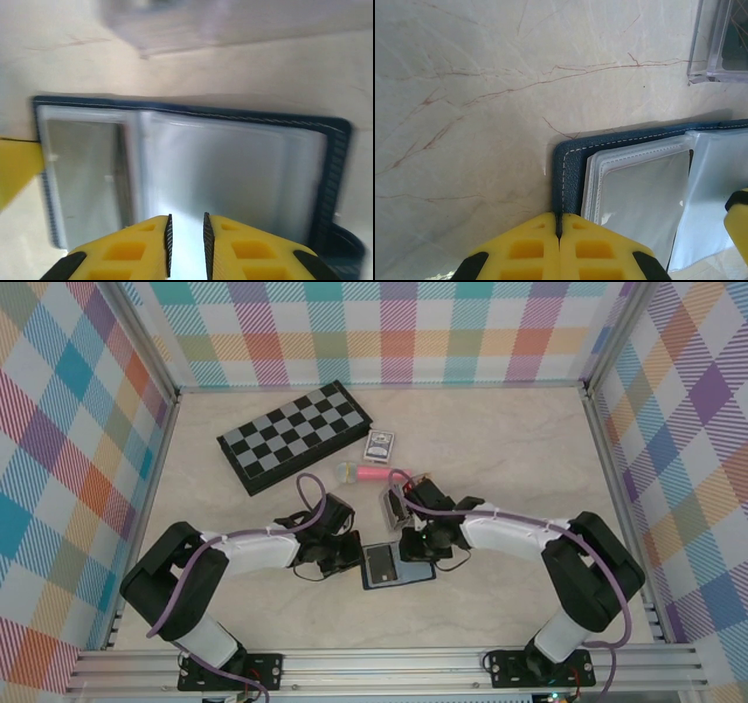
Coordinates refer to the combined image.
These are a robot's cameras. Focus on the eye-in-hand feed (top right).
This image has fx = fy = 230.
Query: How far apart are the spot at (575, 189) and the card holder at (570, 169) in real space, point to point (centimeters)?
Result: Best guess: 1.0 cm.
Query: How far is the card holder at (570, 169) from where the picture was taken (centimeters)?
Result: 8.8 cm, roughly.
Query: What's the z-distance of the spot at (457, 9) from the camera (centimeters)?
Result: Roughly 5.6 cm.
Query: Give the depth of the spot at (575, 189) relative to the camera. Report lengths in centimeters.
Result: That's 9.2 cm.
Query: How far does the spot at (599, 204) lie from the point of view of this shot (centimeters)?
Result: 9.4 cm.
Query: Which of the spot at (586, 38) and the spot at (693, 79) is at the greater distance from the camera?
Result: The spot at (693, 79) is deeper.
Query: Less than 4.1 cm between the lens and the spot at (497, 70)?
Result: no
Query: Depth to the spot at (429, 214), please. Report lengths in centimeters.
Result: About 6.9 cm from the camera.
